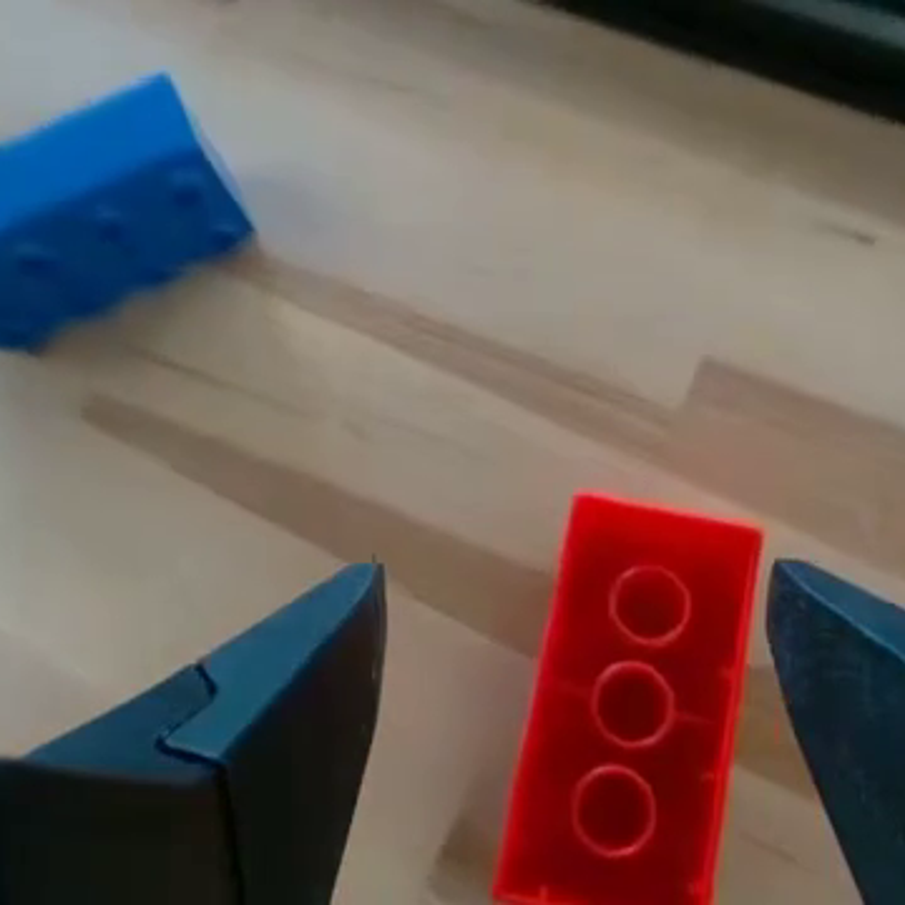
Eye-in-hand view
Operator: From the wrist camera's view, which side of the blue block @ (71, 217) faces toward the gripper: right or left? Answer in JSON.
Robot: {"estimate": "right"}
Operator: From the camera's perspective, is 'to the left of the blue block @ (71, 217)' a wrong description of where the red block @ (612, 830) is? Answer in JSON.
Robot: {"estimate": "yes"}
